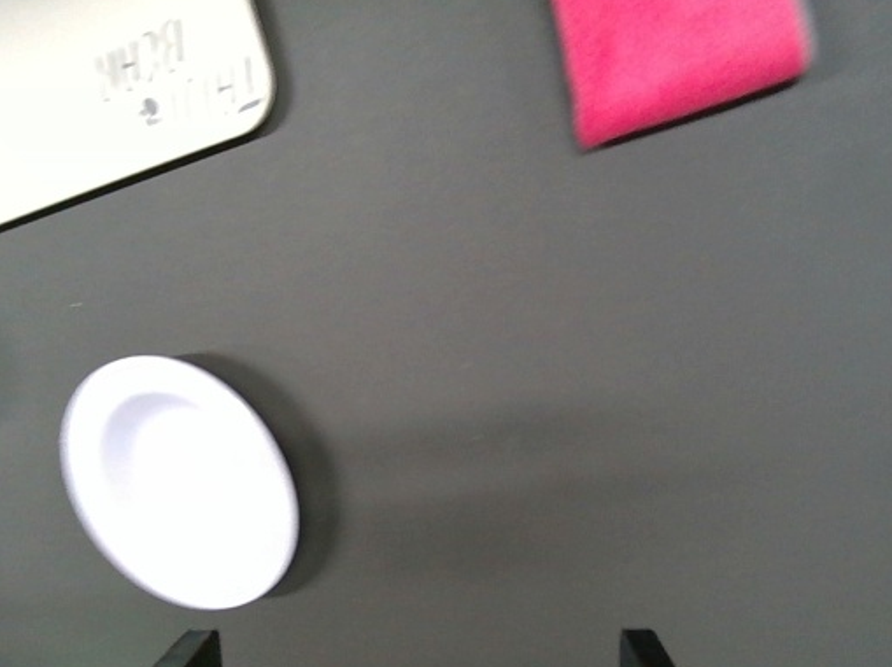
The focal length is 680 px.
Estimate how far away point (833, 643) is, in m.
0.447
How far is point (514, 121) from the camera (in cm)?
40.9
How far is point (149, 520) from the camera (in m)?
0.583
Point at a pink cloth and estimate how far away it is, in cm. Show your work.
Position in the image: (651, 56)
Edges: (566, 70), (809, 26)
Apparent size = √((809 − 566)² + (70 − 26)²) = 247 px
Actual size ≈ 12.1 cm
Distance = focal length × actual size / apparent size = 680 × 12.1 / 247 = 33.3 cm
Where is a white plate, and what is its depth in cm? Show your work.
Position in the image: (179, 485)
Edges: (103, 368), (255, 597)
Apparent size = √((255 − 103)² + (597 − 368)²) = 275 px
Actual size ≈ 21.6 cm
Distance = focal length × actual size / apparent size = 680 × 21.6 / 275 = 53.4 cm
